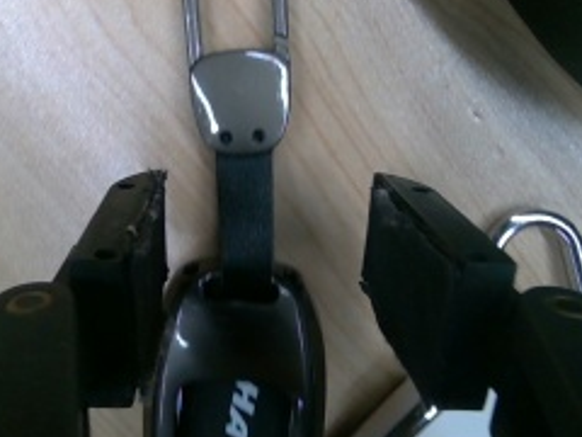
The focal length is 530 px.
(1) How far does the short black strap at pixel 246,202 lie from the point of view of this shot?
Solution: Maybe 9.7 cm.
(2) distance the spot at 379,375 and the key fob at pixel 238,382
Solution: Around 3.7 cm, point to point.
(3) How far is the short black strap at pixel 246,202 from the spot at 15,183?
Solution: I'd say 5.9 cm.
(4) Tell me the distance from the viewpoint to the spot at 214,69.
Solution: It's about 9.2 cm away.
(5) Give me the depth of the key fob at pixel 238,382.
Solution: 12.1 cm, roughly.
